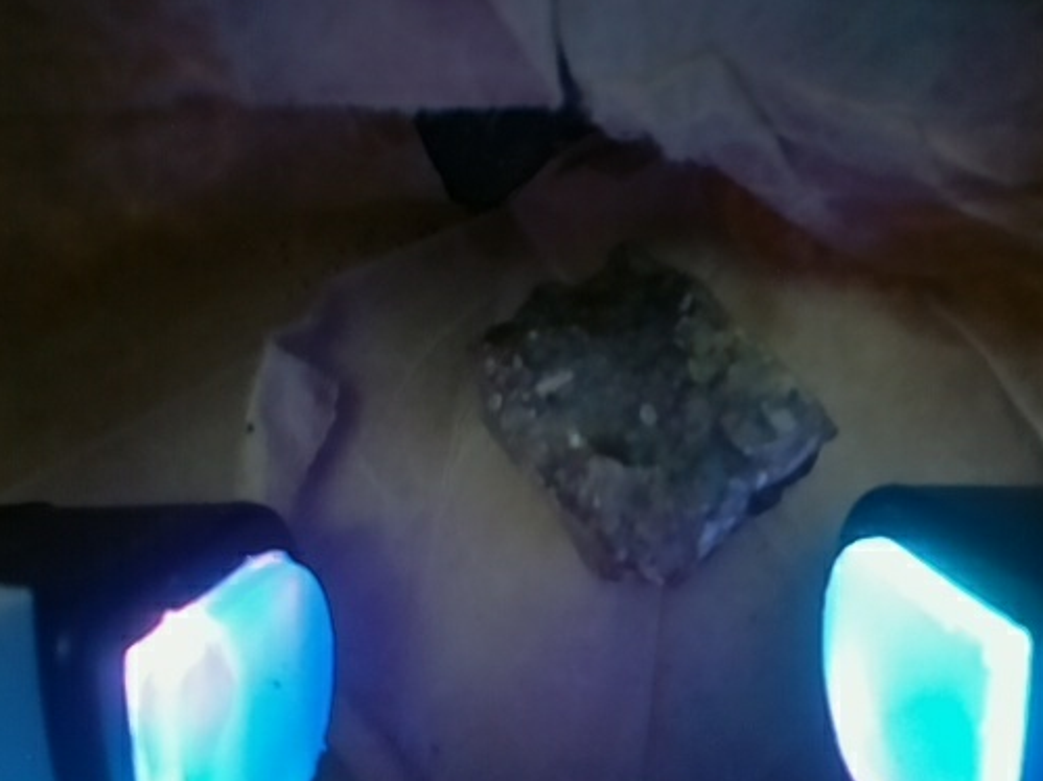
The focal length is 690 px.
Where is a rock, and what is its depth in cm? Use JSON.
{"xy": [661, 427], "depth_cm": 6.2}
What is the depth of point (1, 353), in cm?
7.9
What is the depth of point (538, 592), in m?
0.078
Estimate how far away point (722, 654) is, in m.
0.077
